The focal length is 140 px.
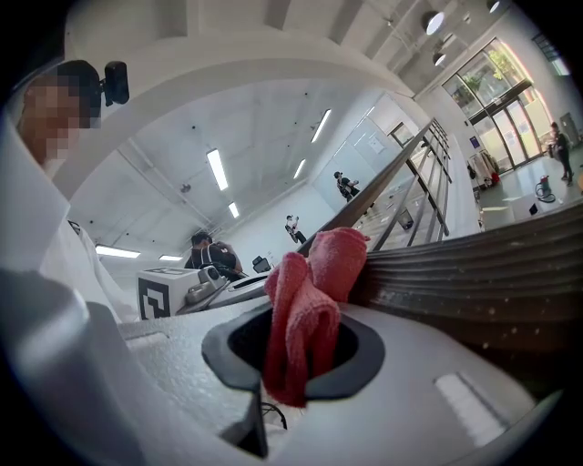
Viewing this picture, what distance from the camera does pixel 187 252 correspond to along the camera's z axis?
414.9 cm

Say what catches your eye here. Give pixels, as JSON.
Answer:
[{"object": "rail", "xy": [474, 273]}]

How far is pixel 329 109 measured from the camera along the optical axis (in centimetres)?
276.7

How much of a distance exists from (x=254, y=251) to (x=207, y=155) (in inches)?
149.21

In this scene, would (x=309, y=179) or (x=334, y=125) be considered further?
(x=309, y=179)

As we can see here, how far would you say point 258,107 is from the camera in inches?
94.98

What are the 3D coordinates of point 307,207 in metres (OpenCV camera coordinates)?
(0.450, -0.886, 5.709)

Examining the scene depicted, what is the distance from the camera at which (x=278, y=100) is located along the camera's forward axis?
2.544 meters

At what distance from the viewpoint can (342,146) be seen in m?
4.357

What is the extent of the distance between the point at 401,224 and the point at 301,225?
12.851 feet

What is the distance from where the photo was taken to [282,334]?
7.4 centimetres

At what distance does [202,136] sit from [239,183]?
2.341 meters

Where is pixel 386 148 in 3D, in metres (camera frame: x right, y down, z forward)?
(2.655, -2.346, 3.309)

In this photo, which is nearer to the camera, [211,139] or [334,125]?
[211,139]

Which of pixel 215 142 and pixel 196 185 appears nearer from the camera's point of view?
pixel 215 142

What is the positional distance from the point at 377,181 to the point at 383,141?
4052 millimetres

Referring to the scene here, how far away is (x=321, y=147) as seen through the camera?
5.015m

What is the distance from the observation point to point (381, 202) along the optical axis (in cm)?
362.9
